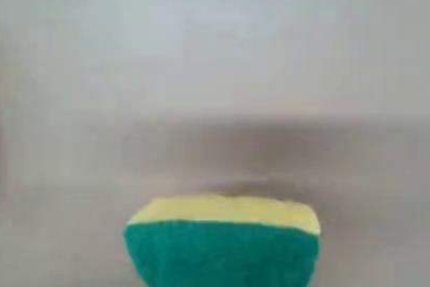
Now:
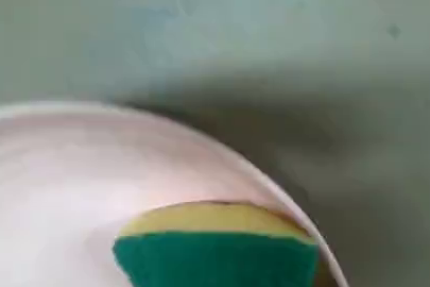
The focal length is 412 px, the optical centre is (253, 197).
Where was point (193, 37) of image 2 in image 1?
out of view
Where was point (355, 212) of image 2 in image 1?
out of view
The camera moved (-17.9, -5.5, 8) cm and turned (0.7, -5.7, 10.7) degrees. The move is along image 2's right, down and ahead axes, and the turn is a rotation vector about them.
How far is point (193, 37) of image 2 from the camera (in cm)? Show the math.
In image 1: out of view, so can't triangulate
Estimated depth ≈ 14.1 cm
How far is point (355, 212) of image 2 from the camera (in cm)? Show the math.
In image 1: out of view, so can't triangulate
Estimated depth ≈ 15.7 cm
